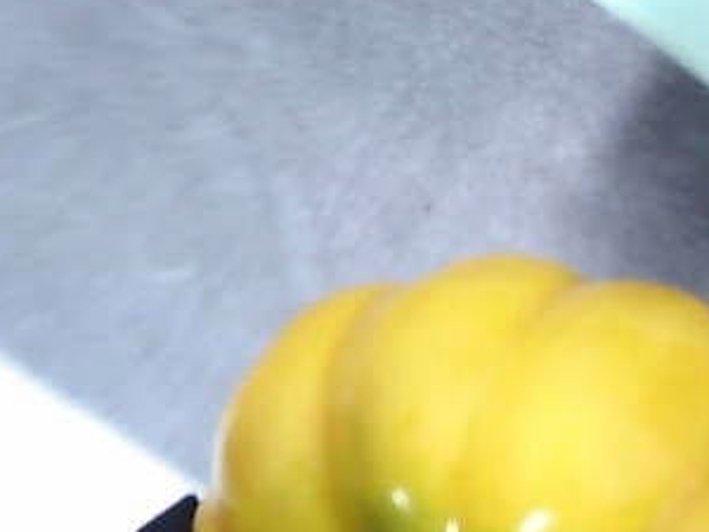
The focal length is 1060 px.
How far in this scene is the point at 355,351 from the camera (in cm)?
10.2

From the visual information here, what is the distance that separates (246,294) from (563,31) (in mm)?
87

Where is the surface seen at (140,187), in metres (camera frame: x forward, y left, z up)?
(0.233, 0.044, 0.016)

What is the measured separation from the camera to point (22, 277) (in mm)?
248

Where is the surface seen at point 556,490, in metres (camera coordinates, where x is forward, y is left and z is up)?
(0.082, -0.016, -0.018)

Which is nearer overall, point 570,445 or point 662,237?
point 570,445

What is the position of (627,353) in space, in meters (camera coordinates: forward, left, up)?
(0.089, -0.023, -0.008)

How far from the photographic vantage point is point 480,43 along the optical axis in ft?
0.662

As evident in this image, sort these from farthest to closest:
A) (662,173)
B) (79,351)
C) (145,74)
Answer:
(79,351), (145,74), (662,173)

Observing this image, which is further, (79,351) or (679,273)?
(79,351)

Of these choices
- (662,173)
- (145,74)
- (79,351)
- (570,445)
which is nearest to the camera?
(570,445)

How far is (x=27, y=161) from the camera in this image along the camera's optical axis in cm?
23.9

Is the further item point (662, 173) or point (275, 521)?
point (662, 173)

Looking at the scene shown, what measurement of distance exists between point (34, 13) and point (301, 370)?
149mm

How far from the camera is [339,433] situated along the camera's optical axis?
97 millimetres

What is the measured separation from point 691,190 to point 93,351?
0.135 meters

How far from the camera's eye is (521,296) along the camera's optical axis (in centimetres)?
9.9

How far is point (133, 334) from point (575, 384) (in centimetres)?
17.0

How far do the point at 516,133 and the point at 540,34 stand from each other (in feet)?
0.064

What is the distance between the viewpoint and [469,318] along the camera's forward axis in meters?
0.098

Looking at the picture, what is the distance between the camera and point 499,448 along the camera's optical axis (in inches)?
3.40

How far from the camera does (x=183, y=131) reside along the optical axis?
226mm

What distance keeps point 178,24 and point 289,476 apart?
0.142 m
